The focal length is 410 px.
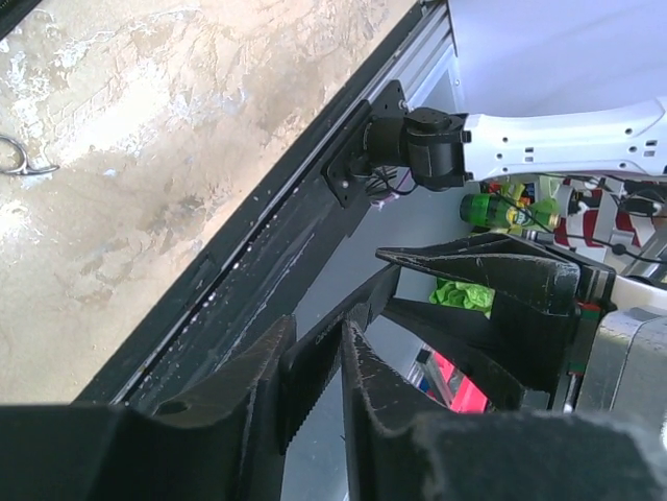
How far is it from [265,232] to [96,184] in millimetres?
179

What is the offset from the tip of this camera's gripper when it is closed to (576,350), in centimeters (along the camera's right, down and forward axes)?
(10.5, 1.5, 1.7)

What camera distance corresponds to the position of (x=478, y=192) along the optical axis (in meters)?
0.89

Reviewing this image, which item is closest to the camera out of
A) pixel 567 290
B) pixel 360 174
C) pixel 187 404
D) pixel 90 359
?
pixel 187 404

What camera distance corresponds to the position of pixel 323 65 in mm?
472

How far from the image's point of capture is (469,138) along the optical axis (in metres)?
0.45

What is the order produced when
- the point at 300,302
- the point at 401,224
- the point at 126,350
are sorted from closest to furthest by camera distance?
the point at 126,350 → the point at 300,302 → the point at 401,224

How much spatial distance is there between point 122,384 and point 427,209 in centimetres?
56.1

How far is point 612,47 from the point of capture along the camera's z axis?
577 millimetres

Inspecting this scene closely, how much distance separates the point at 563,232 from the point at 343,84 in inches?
48.13

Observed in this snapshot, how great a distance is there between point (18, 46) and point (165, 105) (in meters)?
0.10

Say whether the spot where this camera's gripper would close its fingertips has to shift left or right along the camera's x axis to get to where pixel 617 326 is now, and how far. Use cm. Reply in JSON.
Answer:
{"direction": "right", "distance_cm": 8.9}

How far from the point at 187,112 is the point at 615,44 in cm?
59.6

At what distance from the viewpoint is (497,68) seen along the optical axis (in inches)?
27.18

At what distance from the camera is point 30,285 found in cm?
28.5

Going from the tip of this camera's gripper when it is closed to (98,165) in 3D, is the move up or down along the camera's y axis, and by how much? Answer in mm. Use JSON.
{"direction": "up", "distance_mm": 91}

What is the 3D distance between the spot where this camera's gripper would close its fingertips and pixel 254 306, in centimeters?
32.2

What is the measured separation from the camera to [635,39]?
0.56m

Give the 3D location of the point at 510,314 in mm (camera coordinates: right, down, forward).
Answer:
(91, 32, 216)

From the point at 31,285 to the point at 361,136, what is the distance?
39.3 centimetres

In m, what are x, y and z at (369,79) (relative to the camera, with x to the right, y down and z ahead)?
(0.039, -0.235, 0.547)

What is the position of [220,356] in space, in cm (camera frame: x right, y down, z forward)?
(-12.7, 10.9, 43.1)

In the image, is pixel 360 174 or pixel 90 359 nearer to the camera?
pixel 90 359

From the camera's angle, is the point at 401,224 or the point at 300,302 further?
the point at 401,224

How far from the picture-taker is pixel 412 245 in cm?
72.5

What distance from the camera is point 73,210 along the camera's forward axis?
297mm

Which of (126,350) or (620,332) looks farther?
(126,350)
